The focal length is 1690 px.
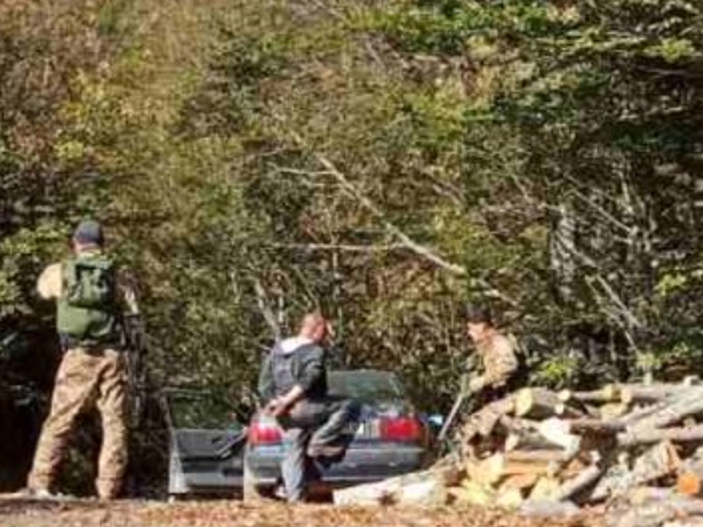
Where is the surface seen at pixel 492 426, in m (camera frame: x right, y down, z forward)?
(1.08, 1.25, 12.96)

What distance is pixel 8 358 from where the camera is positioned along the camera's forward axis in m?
24.2

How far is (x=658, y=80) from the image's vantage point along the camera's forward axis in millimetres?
20261

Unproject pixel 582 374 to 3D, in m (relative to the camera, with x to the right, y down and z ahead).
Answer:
(3.12, 1.50, 22.70)

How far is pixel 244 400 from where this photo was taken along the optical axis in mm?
29334

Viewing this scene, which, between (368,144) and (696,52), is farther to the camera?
(368,144)

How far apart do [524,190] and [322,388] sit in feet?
38.4

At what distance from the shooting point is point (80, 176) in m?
26.8

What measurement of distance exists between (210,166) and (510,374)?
53.4 feet

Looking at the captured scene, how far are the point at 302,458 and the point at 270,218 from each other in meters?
17.8

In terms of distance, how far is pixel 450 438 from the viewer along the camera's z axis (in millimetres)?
17097

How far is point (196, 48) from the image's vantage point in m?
30.8

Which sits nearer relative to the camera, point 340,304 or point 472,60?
point 472,60

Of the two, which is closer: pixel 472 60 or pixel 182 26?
pixel 472 60

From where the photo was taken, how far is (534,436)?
496 inches

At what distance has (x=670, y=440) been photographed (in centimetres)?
1147

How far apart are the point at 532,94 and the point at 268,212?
1032 cm

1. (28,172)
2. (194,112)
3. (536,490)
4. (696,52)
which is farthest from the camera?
(194,112)

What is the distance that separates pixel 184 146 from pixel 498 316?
8080mm

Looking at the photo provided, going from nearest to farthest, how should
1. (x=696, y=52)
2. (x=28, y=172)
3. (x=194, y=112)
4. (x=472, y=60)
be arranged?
(x=696, y=52) → (x=472, y=60) → (x=28, y=172) → (x=194, y=112)

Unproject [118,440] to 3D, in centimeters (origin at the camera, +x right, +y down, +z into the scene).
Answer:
(-163, 124, 1185)

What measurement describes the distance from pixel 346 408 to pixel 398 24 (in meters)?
7.77

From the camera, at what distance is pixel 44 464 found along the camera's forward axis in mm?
11995
